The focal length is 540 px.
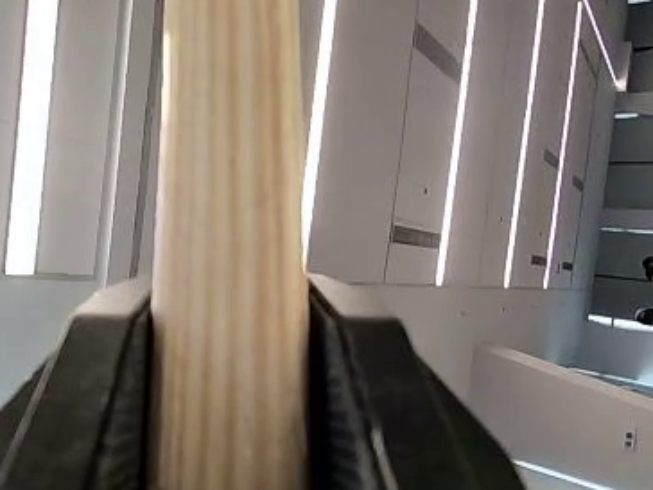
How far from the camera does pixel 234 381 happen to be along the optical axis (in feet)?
0.235

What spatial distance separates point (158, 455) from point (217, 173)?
41 millimetres

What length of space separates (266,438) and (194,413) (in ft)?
0.033

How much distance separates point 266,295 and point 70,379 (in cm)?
2.8

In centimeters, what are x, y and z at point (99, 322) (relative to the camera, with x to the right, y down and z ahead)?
(-3.0, 1.0, 6.9)

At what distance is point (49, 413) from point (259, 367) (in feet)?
0.091

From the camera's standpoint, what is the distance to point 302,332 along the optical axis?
0.253ft

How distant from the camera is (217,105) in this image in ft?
0.272

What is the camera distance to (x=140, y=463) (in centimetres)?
6.8

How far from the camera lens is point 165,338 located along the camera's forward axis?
72 mm

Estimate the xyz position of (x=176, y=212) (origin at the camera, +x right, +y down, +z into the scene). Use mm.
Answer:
(-22, -5, 78)

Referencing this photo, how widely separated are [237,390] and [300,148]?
39 millimetres

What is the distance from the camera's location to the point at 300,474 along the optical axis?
72 mm

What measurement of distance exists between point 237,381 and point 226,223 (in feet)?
0.074

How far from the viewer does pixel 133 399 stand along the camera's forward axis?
0.066 m

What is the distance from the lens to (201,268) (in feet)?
0.247

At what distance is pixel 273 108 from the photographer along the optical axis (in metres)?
0.084

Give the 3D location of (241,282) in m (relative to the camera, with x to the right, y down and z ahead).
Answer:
(-0.012, 0.005, 0.075)
